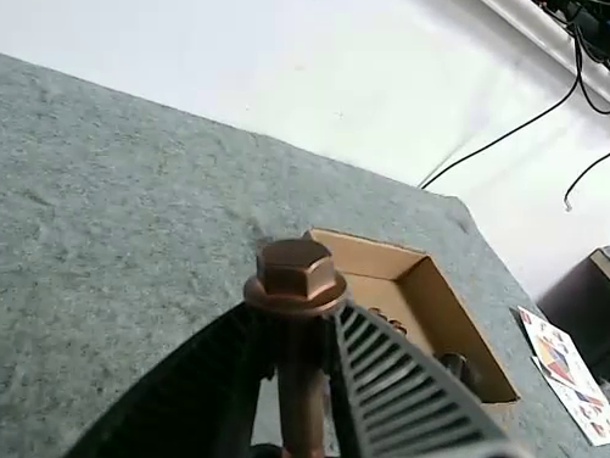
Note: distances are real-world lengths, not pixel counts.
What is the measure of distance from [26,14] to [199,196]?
19.4cm

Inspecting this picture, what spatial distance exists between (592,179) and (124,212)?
85.6 cm

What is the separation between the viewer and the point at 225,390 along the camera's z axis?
0.099 metres

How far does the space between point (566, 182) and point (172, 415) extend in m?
0.975

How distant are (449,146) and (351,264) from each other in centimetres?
36.7

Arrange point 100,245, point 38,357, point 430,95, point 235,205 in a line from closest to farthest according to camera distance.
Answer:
point 38,357, point 100,245, point 235,205, point 430,95

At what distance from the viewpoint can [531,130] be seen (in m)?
0.809

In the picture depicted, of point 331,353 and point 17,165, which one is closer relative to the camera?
point 331,353

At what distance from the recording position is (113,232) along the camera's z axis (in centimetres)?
36.6

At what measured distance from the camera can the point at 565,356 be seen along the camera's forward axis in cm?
68.6

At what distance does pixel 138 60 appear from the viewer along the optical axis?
50.1 centimetres

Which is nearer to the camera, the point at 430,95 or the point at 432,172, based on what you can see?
the point at 430,95

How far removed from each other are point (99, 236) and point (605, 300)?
1231mm

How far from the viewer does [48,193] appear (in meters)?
0.358

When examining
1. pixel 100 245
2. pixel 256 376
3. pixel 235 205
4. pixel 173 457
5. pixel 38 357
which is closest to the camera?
pixel 173 457

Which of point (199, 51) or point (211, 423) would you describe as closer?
point (211, 423)

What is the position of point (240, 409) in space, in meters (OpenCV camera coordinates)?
(-0.011, 0.032, 0.097)

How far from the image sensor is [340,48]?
1.918 feet

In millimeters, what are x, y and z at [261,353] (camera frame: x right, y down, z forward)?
(-9, 26, 114)

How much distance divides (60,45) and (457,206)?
62.6 cm

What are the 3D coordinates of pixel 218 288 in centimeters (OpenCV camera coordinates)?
(-6.1, 4.1, 38.6)

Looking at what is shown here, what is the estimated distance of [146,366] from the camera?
30.3cm

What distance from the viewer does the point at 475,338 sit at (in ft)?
1.551
